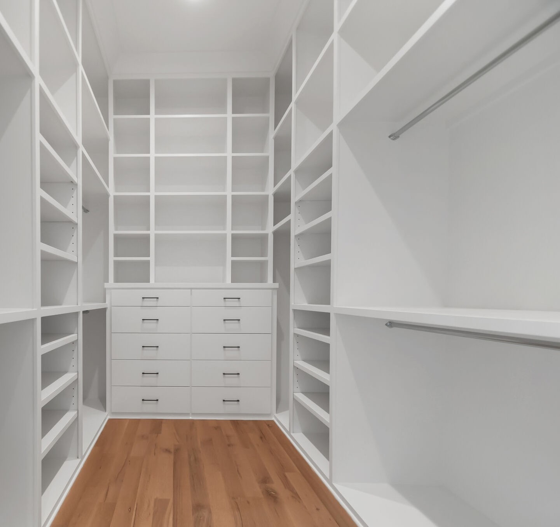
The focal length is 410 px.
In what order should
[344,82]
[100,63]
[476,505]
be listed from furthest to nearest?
[100,63], [344,82], [476,505]

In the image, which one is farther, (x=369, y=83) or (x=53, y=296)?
(x=53, y=296)

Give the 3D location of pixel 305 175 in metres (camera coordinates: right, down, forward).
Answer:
(0.15, -0.51, 2.38)

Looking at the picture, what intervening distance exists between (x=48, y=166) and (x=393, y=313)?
155 cm

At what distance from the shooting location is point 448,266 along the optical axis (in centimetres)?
166

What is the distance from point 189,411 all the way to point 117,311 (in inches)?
32.2

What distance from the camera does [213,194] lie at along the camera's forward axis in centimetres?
293

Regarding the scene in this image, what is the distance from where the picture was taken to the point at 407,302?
1673mm

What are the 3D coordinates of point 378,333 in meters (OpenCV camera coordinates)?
(0.39, 0.28, 1.64)

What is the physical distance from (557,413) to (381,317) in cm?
53

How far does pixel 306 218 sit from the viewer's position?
2.33 m

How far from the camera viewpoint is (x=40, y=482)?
1315 mm

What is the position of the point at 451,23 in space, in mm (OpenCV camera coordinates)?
(427, -597, 1016)

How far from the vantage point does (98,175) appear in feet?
8.27

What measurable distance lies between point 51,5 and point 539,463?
2.33 m

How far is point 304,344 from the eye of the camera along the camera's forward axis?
2355mm

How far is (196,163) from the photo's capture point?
10.2ft

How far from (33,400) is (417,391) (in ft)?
4.54

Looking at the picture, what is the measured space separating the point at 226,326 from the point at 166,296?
0.45 metres

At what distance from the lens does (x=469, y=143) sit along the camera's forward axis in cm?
153

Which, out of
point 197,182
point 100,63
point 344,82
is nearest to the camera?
point 344,82

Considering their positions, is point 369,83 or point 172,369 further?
point 172,369

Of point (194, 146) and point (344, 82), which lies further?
point (194, 146)
